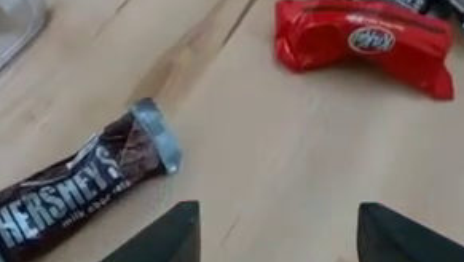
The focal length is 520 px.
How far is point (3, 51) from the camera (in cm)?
23.7
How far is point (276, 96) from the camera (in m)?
0.231
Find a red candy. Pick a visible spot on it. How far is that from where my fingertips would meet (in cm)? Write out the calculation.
Where the fingertips would meet: pixel (282, 224), depth: about 11.0 cm
Red candy: pixel (334, 31), depth: about 22.6 cm
Forward = object depth - fingertip depth = 22.6 - 11.0 = 11.6 cm
Right of the fingertips: about 3.4 cm
Down from the fingertips: about -6.4 cm
Distance = sqrt(forward^2 + right^2 + down^2) = sqrt(11.6^2 + 3.4^2 + (-6.4)^2) = 13.7 cm
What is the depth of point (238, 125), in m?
0.223
